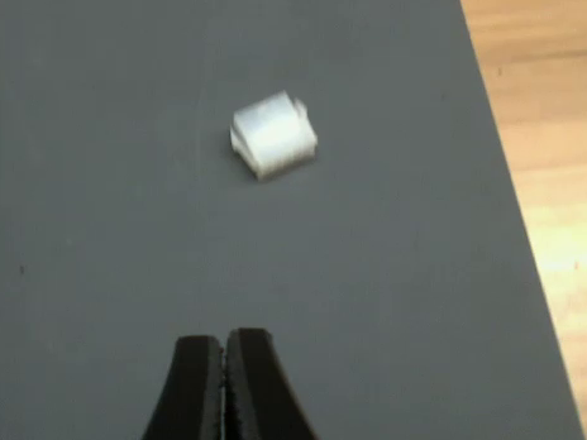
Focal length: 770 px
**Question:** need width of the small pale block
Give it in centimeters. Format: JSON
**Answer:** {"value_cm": 3.1}

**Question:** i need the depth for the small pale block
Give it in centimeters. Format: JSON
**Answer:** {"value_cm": 29.0}

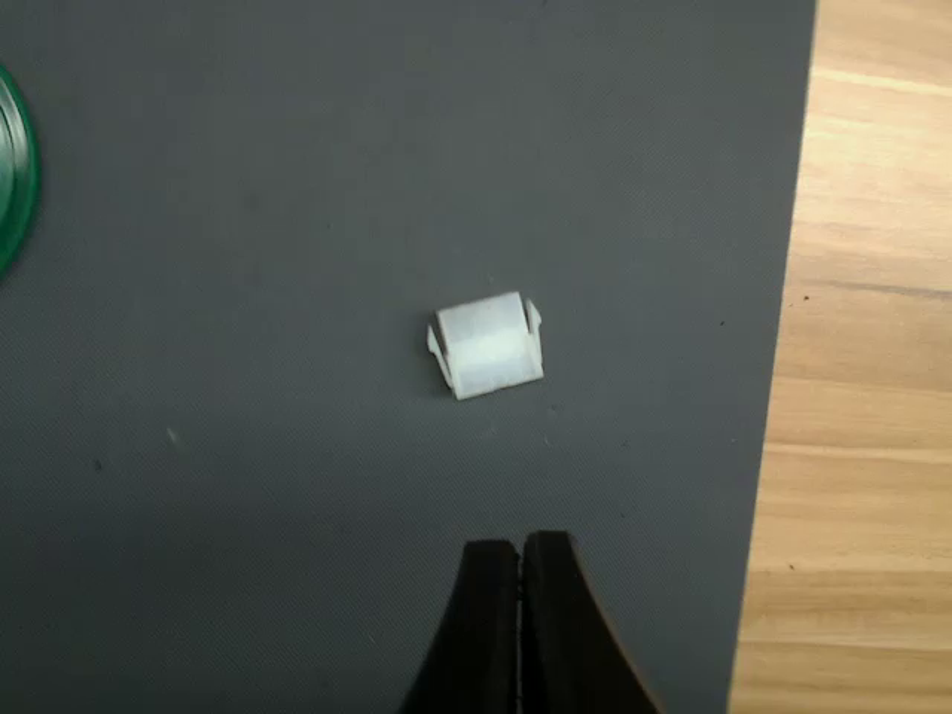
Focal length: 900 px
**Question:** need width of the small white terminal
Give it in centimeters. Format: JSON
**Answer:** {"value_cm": 2.9}

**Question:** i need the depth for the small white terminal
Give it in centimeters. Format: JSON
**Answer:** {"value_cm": 24.1}

